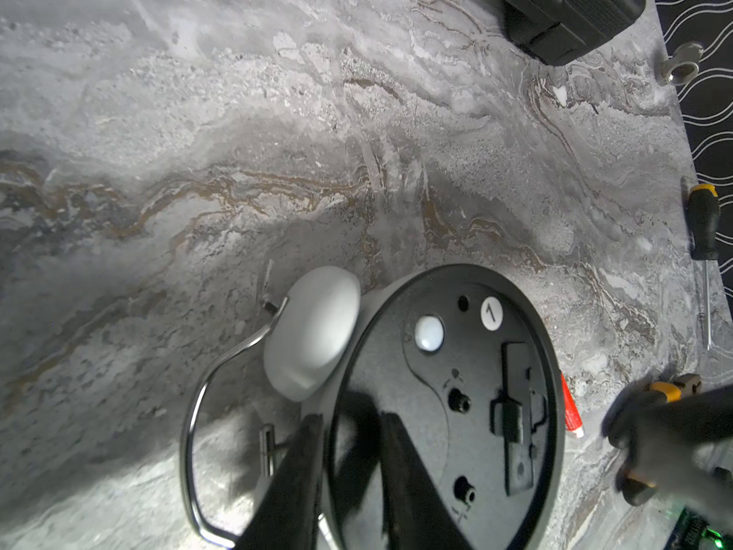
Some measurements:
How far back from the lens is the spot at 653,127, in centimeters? 33.4 centimeters.
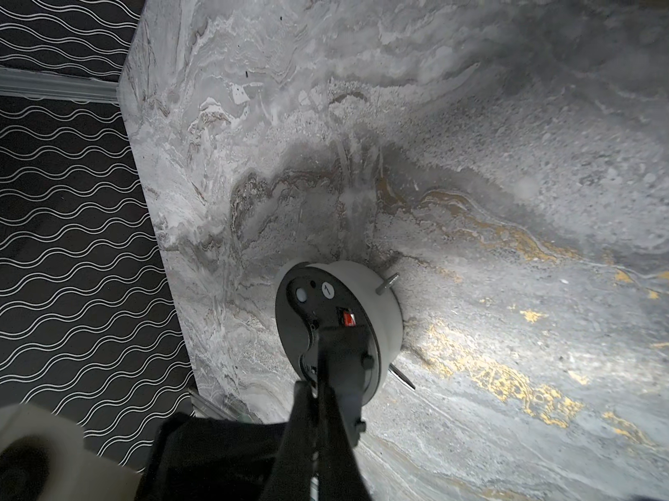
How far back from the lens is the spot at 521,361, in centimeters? 19.6 centimeters.
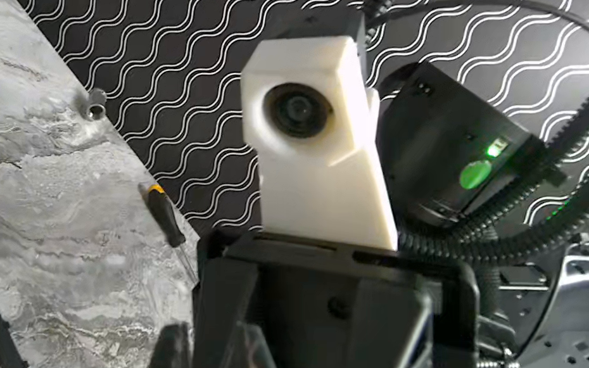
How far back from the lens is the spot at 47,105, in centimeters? 50.1 centimeters.
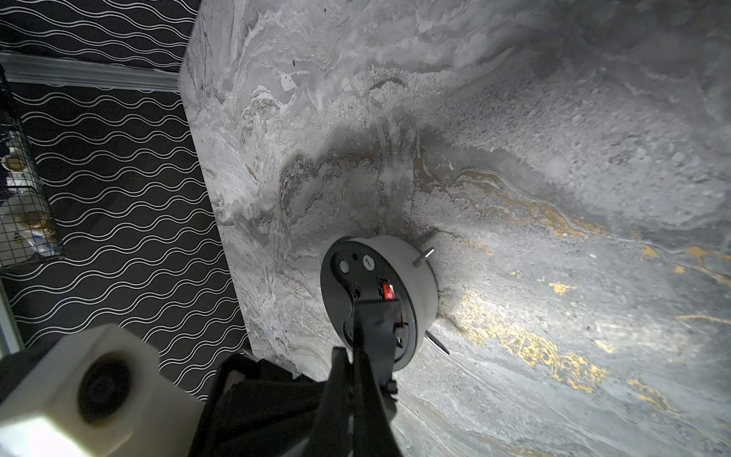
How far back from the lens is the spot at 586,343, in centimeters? 16.8 centimeters.
